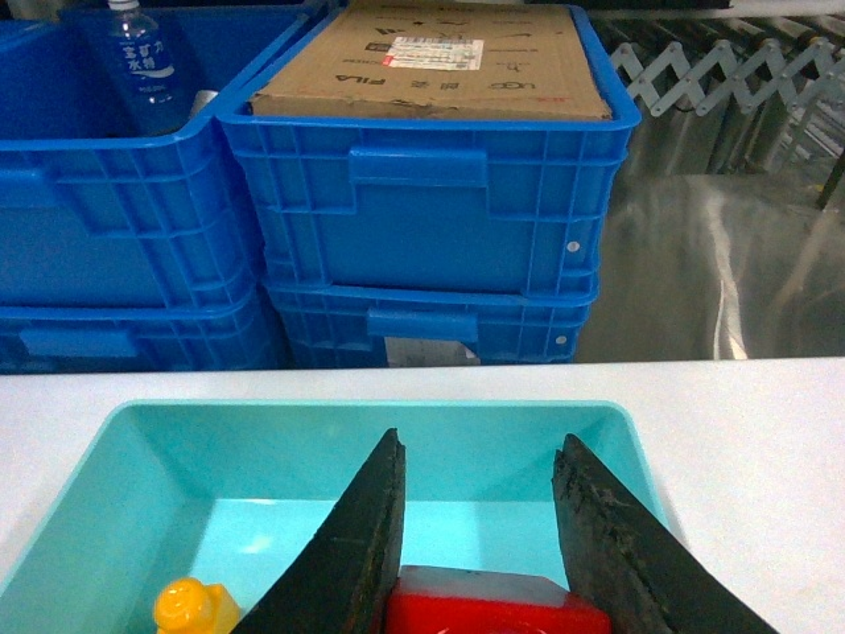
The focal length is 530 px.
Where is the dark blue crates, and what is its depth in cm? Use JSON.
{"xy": [423, 213], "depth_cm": 43.0}
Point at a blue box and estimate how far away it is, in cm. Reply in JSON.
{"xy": [107, 456], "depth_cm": 31.0}
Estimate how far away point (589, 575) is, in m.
0.082
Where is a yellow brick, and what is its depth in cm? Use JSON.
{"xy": [196, 609], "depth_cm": 27.3}
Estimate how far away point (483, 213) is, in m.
0.426
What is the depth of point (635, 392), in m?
0.450
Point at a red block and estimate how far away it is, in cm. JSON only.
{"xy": [482, 612], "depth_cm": 7.0}
